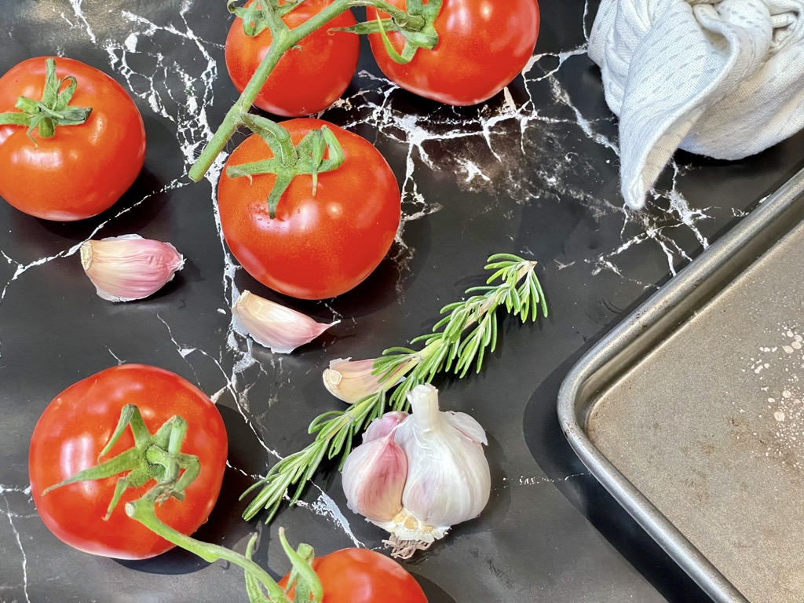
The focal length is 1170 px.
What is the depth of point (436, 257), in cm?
47.8
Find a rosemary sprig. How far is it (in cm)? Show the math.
Position in the image: (416, 369)
Edge pixels: (243, 513), (535, 270)
Span in the image = sqrt((535 - 243)^2 + (513 - 270)^2) = 380 px
True span ≈ 14.5 cm
Depth = focal length * true span / span in the image = 1170 * 14.5 / 380 = 44.6 cm
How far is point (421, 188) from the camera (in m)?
0.493
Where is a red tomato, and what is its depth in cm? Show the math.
Position in the image: (89, 435)
Edge pixels: (44, 522), (202, 392)
Span in the image = sqrt((202 - 44)^2 + (522 - 392)^2) = 205 px
True span ≈ 7.0 cm
Depth = focal length * true span / span in the image = 1170 * 7.0 / 205 = 40.0 cm
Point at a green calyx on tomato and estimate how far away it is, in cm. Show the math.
Position in the image: (144, 461)
Edge pixels: (42, 493), (198, 458)
Span in the image = sqrt((198 - 42)^2 + (493 - 458)^2) = 160 px
True span ≈ 5.1 cm
Depth = focal length * true span / span in the image = 1170 * 5.1 / 160 = 37.3 cm
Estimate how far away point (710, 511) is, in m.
0.433
